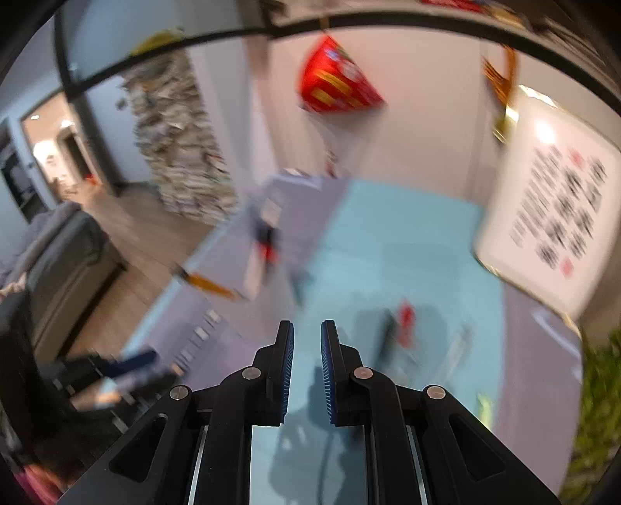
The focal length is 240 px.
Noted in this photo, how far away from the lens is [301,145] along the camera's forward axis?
0.650 metres

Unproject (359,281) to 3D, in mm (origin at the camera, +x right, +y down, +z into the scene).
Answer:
(60, 18, 275)

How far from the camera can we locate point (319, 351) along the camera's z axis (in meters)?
0.228

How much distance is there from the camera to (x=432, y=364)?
0.641 feet

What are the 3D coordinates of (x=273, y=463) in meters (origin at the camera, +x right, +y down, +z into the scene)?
(-0.031, 0.176, 0.157)

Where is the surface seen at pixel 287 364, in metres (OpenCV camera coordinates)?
(-0.008, 0.039, 0.088)

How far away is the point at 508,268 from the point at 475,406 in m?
0.174

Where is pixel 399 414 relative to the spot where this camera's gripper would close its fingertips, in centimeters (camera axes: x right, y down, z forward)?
(2.6, 0.7, -7.2)

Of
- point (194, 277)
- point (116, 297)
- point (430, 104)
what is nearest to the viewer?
point (194, 277)

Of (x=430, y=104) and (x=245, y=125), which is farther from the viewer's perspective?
(x=245, y=125)

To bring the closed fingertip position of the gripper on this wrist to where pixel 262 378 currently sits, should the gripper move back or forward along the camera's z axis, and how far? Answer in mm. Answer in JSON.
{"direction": "back", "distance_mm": 53}

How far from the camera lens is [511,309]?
0.674ft

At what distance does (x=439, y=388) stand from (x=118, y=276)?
66.48 inches

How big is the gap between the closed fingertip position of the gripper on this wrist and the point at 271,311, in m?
0.083

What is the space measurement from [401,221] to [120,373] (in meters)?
0.385

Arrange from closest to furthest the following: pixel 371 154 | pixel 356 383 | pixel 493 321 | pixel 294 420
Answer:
pixel 356 383 → pixel 294 420 → pixel 493 321 → pixel 371 154

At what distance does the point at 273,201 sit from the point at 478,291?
13.89 inches

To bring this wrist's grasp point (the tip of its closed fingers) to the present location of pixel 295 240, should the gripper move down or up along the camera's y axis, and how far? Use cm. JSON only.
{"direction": "up", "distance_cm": 7.2}

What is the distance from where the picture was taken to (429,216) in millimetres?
327

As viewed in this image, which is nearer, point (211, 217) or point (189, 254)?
point (189, 254)

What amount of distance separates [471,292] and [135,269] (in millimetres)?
1581

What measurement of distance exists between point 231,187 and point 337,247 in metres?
0.839

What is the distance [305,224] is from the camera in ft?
1.169

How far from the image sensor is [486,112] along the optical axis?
0.329 m

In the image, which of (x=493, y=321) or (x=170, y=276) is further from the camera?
(x=170, y=276)

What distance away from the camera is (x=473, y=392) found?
165mm

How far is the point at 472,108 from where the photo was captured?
34.3cm
